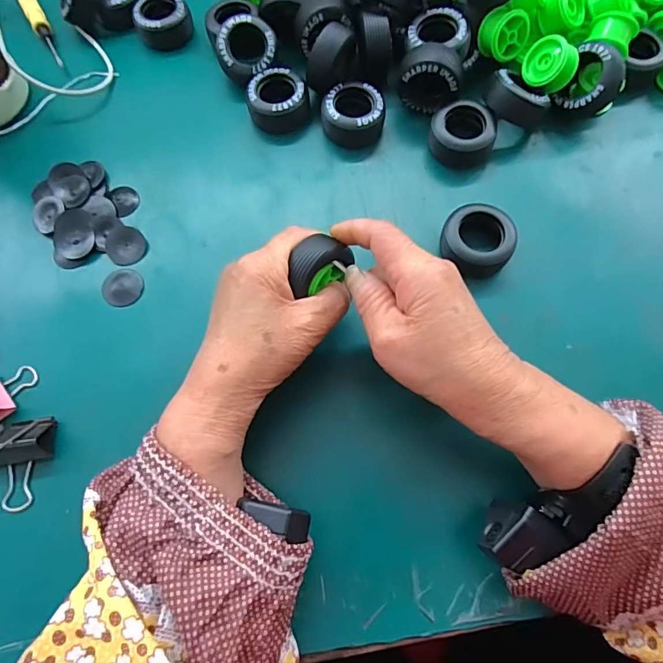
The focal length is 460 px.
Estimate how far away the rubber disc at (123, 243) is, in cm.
33.6
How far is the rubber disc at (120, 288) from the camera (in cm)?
32.5
